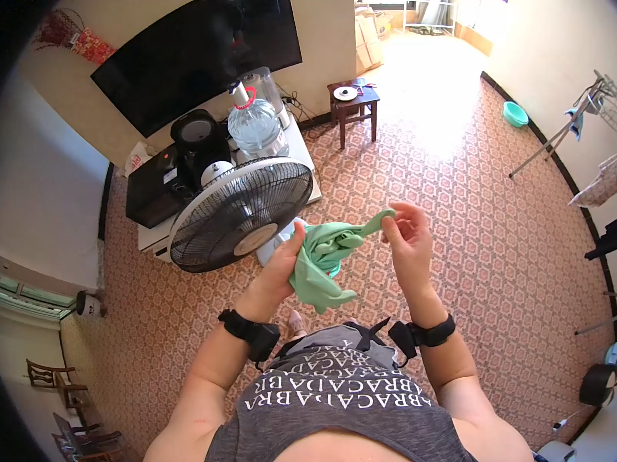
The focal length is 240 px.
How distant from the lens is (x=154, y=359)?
152.9 centimetres

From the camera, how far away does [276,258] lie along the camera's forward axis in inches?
14.42

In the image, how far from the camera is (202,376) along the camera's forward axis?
312 mm

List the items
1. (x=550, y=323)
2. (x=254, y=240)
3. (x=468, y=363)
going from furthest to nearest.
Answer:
(x=550, y=323), (x=254, y=240), (x=468, y=363)

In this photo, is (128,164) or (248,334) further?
(128,164)

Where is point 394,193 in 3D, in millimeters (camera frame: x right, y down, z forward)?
(581, -261, 1520)

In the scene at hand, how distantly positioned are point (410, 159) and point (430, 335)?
5.128 ft

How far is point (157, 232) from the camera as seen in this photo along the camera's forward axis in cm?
130.7

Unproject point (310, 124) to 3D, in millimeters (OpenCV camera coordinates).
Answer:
(2, -882, 1820)

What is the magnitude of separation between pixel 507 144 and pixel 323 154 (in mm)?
1727

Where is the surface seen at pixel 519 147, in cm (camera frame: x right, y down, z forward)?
(193.9, -82.0, 146.0)

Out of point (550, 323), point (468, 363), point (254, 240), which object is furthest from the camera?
point (550, 323)

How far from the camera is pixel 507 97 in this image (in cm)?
169.6

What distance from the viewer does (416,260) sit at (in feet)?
1.02

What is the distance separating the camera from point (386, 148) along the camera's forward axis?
1.67 meters

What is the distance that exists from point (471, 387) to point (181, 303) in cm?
186.2

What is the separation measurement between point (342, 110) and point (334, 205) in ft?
2.17

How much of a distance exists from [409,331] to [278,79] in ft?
5.21

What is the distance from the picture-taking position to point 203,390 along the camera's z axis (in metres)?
0.27

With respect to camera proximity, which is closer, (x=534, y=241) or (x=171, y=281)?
(x=534, y=241)

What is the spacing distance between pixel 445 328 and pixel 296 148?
1225 mm

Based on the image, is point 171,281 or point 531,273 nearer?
point 531,273

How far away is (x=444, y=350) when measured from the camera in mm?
296
